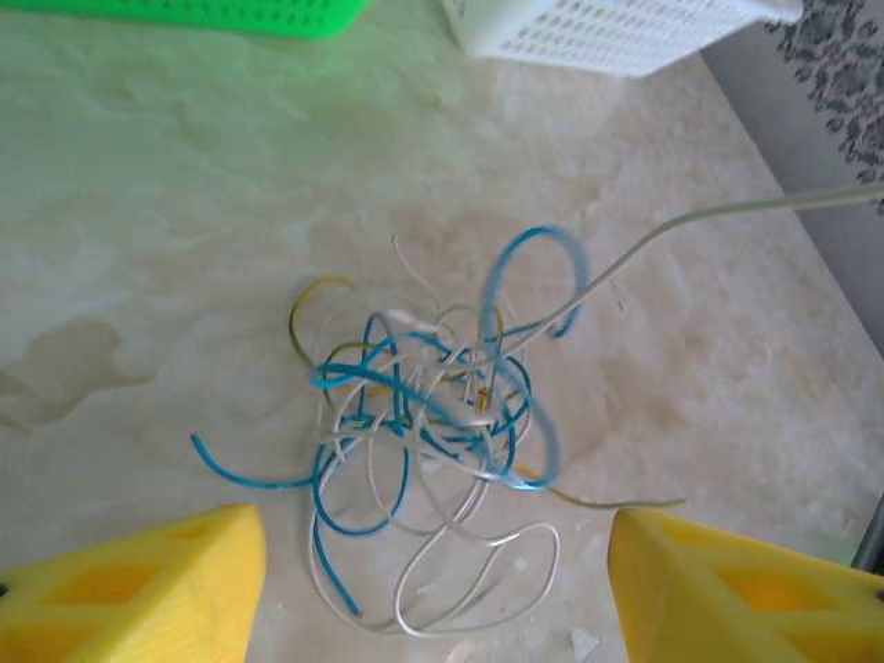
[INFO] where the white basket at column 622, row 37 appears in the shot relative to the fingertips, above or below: Above
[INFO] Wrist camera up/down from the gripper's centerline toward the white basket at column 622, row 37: Up
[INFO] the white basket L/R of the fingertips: Right
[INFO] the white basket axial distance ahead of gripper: 30.9 cm
